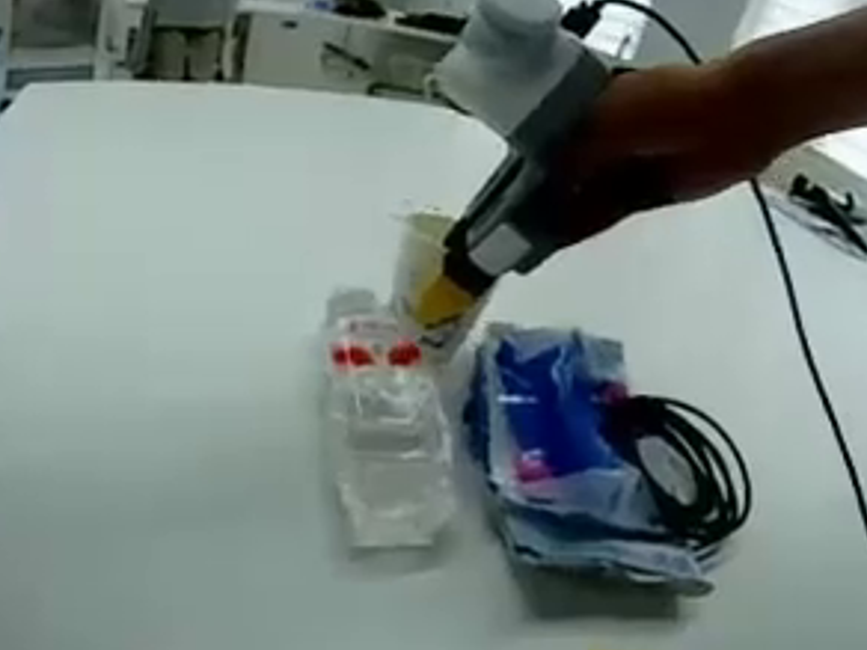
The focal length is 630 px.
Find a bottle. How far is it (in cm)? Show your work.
Pixel: (387, 431)
Edge pixels: (328, 423), (443, 413)
Size in the image = √((443 - 328)² + (423 - 413)²) = 115 px
Actual size ≈ 5.7 cm
Distance = focal length · actual size / size in the image = 630 · 5.7 / 115 = 31.2 cm
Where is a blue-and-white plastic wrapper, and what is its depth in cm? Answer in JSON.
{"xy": [571, 506], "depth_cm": 29.8}
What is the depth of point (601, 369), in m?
0.41
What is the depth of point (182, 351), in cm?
36.7
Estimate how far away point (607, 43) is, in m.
3.38
